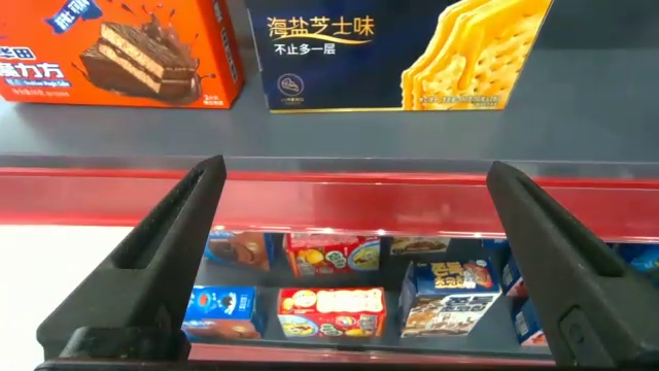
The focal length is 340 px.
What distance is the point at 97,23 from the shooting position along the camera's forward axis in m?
0.19

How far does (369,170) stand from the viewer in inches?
8.39

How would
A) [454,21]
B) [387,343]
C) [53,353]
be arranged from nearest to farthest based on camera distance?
[53,353] → [454,21] → [387,343]

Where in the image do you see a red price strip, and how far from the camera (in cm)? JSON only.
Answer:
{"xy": [350, 206], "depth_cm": 21.0}

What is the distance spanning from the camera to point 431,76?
0.22 meters

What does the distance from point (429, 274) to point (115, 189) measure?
358 mm

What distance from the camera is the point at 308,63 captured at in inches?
8.80

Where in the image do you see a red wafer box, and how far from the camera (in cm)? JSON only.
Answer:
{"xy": [124, 51], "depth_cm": 20.5}

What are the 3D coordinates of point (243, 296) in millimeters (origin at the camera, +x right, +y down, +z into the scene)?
(-118, 152, 470)

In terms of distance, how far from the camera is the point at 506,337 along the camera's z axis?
1.699 feet

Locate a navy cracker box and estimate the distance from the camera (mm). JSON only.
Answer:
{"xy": [402, 51], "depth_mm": 212}

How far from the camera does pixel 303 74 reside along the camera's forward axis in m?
0.23

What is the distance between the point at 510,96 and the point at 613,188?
0.09m

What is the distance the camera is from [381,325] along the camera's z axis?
0.49m

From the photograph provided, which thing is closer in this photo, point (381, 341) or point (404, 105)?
point (404, 105)

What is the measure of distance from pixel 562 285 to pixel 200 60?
21.7cm

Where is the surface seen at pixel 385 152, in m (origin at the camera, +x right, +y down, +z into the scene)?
(0.036, -0.023, 0.211)

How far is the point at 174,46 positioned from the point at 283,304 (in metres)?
0.36

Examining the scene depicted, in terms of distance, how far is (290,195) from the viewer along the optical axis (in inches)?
8.17

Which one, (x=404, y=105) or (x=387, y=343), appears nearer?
(x=404, y=105)
